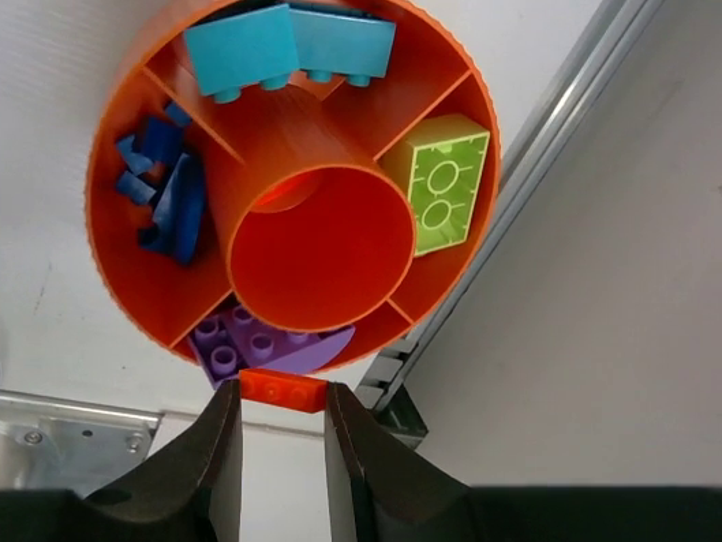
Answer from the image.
In real life, the blue lego near 240,49 is about three centimetres long.
The camera depth at the yellow-green lego near 436,165 is nineteen centimetres.
The direct distance between the yellow-green lego near 436,165 and the blue lego near 240,49 works out to eight centimetres.
